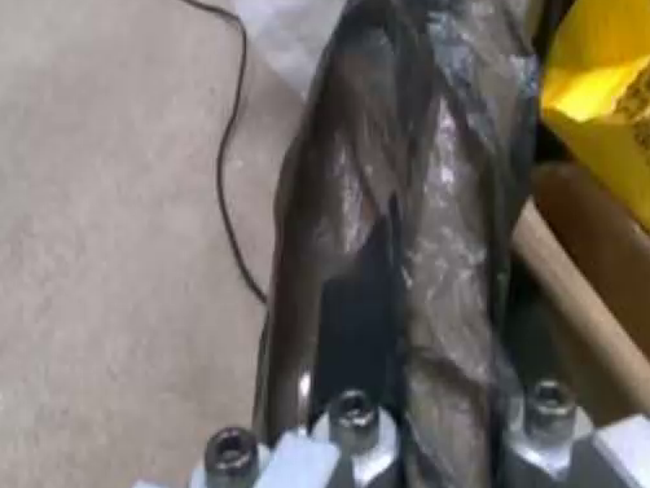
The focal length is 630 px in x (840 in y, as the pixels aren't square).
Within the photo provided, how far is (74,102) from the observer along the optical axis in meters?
0.970

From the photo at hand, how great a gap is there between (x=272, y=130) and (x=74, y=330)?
319 millimetres

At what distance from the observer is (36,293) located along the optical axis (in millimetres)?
760

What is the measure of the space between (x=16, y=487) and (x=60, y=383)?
0.090 meters

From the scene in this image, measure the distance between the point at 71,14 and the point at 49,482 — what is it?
2.345ft

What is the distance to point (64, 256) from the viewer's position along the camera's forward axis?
0.788 metres

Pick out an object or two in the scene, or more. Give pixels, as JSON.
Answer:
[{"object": "dark liner bag", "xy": [426, 190]}]

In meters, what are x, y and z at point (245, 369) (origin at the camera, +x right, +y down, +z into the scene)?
(-0.081, 0.097, 0.664)

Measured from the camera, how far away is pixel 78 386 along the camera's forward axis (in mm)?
677

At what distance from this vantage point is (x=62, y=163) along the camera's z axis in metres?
0.891

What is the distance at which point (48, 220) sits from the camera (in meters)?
0.828

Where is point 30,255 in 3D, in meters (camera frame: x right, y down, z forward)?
(-0.359, 0.011, 0.796)

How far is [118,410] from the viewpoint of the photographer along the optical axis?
0.653 m

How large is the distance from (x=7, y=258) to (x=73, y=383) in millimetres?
200

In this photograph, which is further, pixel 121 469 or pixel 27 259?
pixel 27 259

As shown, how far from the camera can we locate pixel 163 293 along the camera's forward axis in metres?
0.734

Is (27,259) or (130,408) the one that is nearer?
(130,408)
